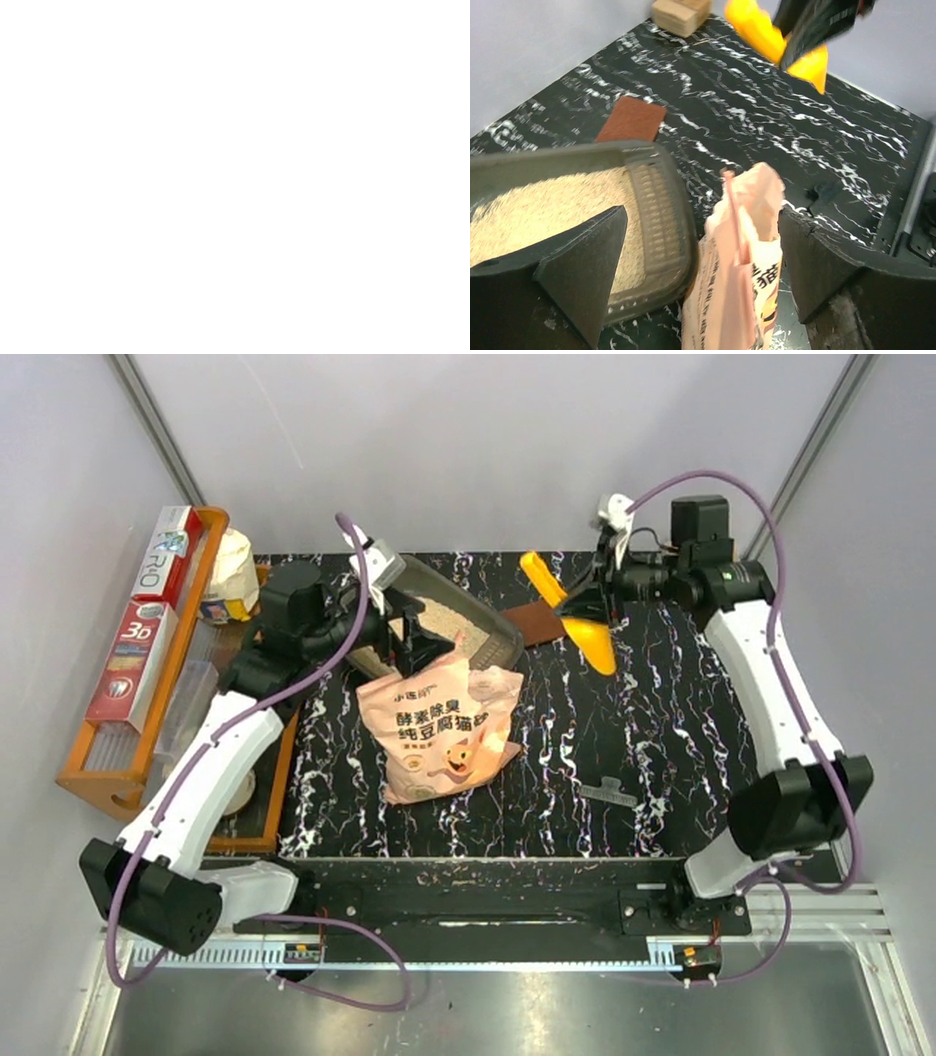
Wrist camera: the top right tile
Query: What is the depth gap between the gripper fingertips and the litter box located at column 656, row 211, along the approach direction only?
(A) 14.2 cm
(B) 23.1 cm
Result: A
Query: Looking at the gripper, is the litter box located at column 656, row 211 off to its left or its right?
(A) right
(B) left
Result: B
